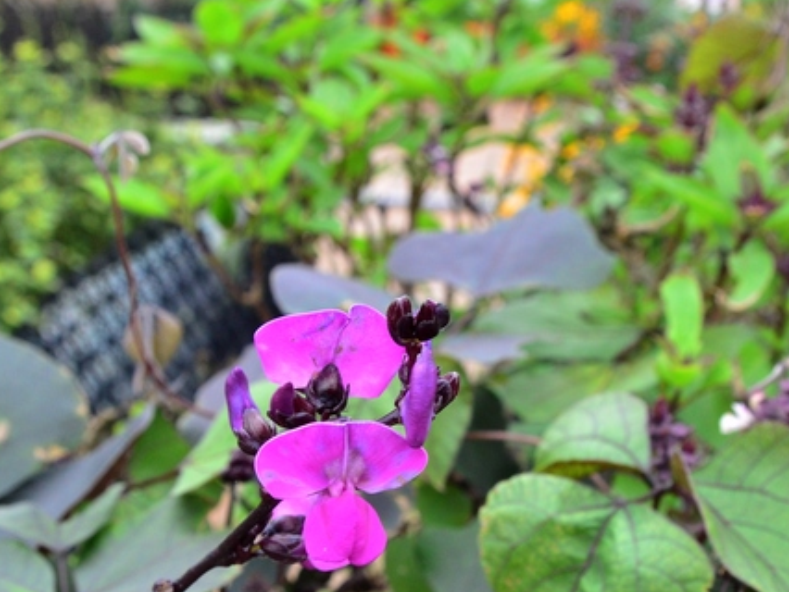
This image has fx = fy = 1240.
Check the length of the pink petal near (328, 346). Approx. 2.1 centimetres
